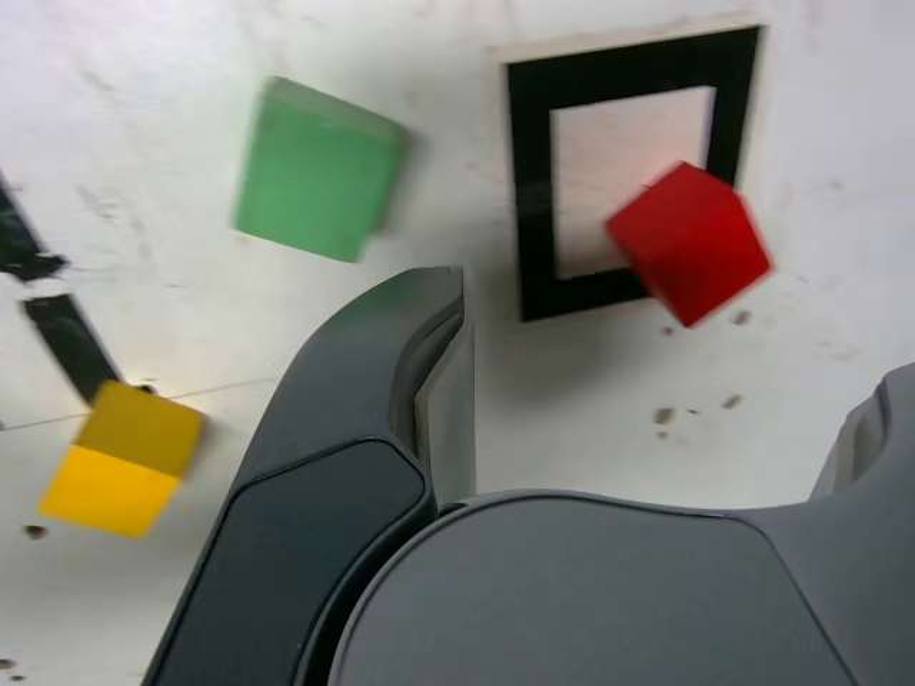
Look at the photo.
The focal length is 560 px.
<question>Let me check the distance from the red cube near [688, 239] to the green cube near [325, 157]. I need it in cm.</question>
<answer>12.6 cm</answer>
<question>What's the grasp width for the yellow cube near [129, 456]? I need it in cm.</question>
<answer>4.0 cm</answer>
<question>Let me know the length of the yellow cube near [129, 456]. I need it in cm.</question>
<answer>5.6 cm</answer>
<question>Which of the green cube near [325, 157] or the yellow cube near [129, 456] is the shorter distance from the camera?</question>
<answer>the green cube</answer>
